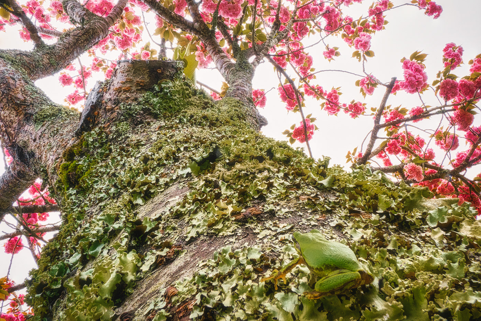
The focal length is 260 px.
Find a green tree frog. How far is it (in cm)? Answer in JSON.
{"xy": [325, 265], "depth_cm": 9.7}
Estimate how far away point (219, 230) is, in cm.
12.9
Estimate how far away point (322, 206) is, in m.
0.134
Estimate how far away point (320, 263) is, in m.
0.097
